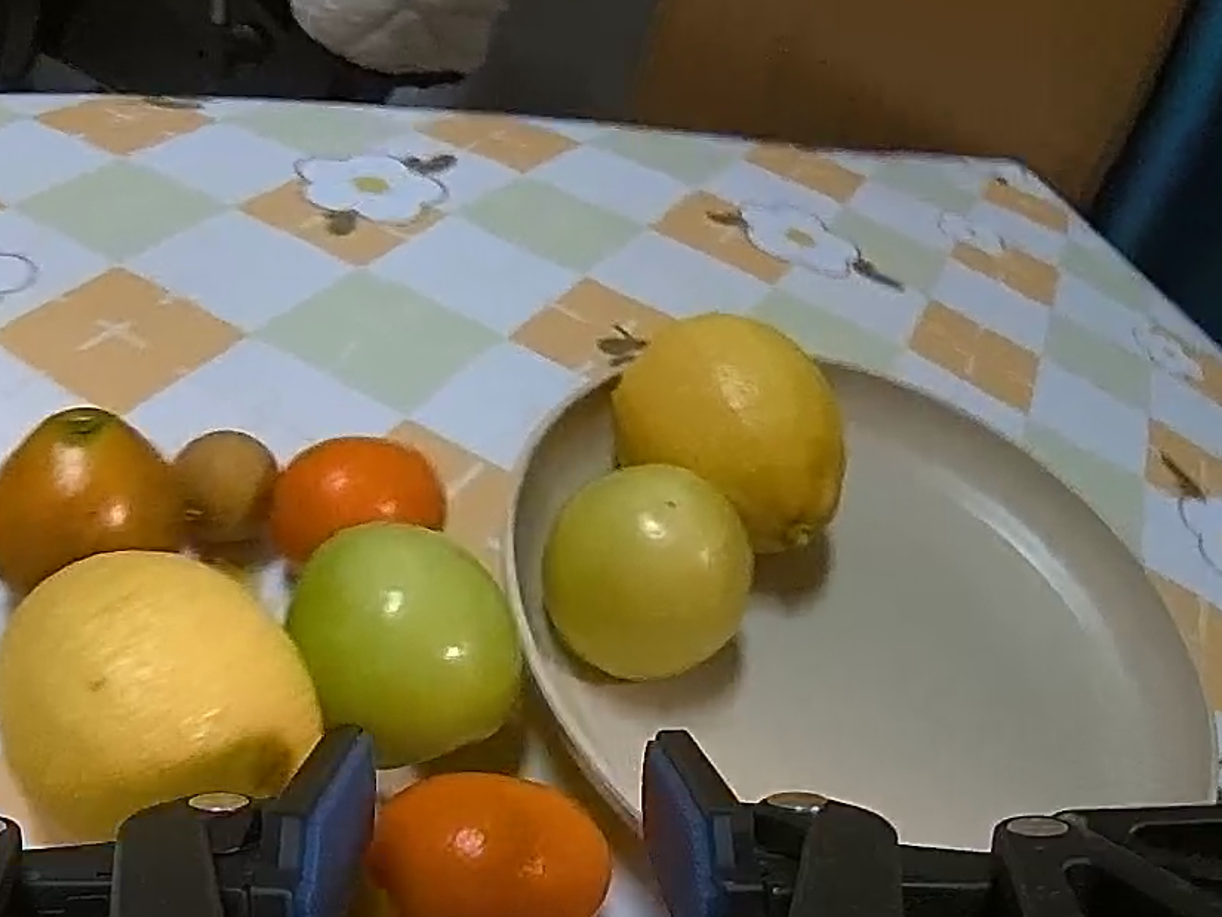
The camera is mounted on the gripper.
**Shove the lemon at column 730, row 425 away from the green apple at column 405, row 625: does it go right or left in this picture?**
right

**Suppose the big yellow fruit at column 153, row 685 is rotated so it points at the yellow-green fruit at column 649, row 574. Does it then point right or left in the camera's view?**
right

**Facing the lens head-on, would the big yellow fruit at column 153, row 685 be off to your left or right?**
right

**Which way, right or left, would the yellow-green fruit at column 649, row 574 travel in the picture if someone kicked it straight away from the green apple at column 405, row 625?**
right

